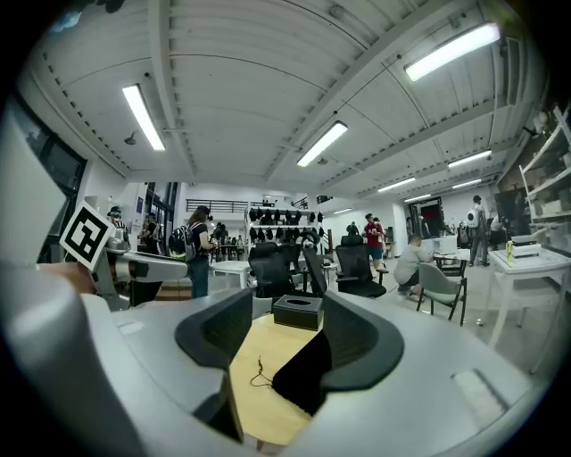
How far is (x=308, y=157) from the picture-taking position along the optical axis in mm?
2229

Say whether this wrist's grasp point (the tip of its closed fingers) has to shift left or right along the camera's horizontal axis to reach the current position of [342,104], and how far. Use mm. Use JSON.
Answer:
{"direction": "right", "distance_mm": 769}

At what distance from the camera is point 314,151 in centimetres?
205.8

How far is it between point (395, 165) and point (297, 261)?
3609 millimetres

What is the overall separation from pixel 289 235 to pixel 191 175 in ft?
9.431

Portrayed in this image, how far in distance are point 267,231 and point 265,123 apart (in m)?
2.127

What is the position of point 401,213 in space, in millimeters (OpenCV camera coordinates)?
(4394, -397, 4299)

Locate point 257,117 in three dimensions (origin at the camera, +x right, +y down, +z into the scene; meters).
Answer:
(-0.460, -1.594, 1.679)

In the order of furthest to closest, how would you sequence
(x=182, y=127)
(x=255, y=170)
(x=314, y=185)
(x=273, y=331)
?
1. (x=314, y=185)
2. (x=255, y=170)
3. (x=182, y=127)
4. (x=273, y=331)

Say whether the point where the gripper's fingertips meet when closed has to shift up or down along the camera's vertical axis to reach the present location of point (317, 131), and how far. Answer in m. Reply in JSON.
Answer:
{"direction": "up", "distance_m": 1.640}

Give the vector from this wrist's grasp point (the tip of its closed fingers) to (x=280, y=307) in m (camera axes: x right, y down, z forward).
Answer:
(-0.026, 0.311, 0.425)

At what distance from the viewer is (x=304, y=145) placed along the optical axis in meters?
2.423

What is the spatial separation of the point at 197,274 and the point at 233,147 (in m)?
2.322

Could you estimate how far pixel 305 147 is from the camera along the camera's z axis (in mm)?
2466

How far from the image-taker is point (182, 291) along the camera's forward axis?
2.159m

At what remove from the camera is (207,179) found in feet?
10.073

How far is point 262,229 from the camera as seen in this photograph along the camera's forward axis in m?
2.987

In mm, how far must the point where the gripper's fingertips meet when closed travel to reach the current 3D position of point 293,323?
546

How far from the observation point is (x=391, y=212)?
4165 millimetres

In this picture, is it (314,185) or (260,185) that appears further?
(314,185)

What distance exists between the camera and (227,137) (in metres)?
2.014

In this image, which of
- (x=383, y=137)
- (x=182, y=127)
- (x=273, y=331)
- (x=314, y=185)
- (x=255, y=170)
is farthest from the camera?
(x=314, y=185)

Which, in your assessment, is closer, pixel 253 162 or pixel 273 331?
pixel 273 331

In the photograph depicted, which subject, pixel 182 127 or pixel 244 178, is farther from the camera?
pixel 244 178

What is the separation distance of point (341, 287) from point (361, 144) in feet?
8.770

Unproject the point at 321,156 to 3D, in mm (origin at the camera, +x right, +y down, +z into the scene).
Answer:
(755, -1525, 2817)

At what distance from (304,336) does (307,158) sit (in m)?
2.452
